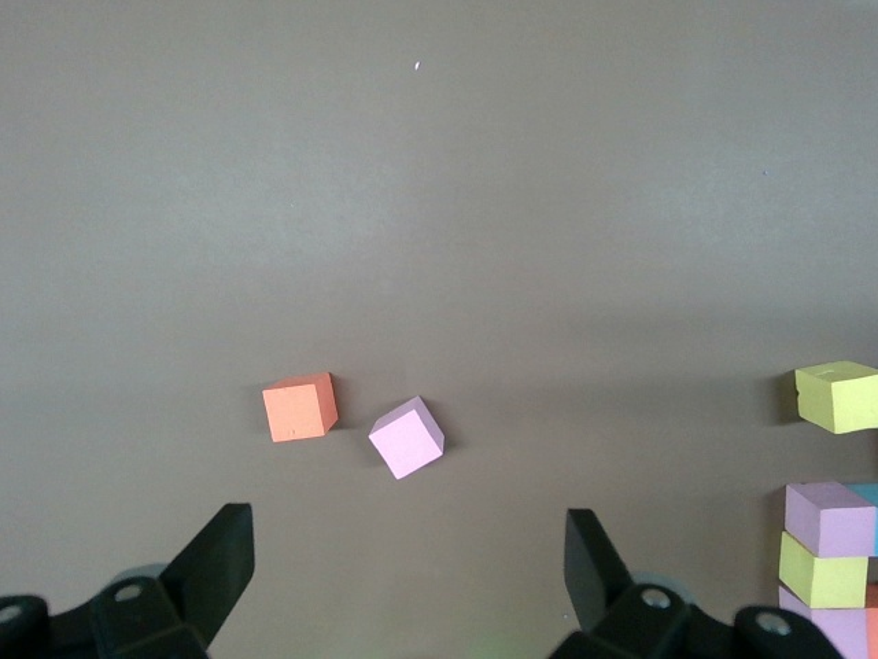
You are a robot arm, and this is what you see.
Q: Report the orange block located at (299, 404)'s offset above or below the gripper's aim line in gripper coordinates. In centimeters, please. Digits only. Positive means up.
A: -4.9
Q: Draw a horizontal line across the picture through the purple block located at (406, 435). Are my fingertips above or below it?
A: Below
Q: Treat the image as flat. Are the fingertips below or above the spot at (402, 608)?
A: Above
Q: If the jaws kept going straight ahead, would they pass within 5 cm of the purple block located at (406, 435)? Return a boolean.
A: False
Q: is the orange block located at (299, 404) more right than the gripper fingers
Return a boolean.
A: False
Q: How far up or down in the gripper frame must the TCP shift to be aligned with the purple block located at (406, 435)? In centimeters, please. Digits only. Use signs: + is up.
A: -8.3
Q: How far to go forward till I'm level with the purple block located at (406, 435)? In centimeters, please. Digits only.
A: 40.9
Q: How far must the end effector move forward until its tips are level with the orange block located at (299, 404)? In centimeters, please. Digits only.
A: 41.3
